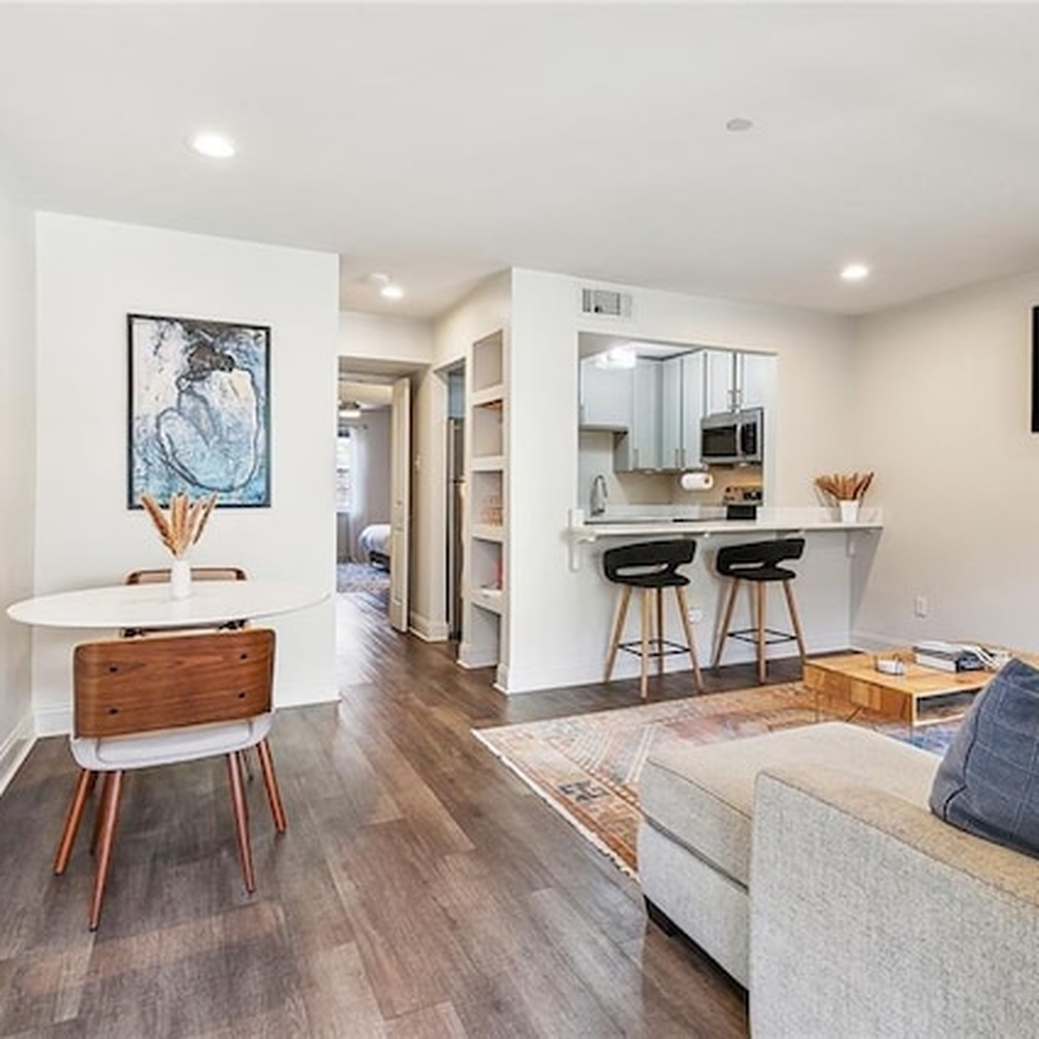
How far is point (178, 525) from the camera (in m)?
2.623
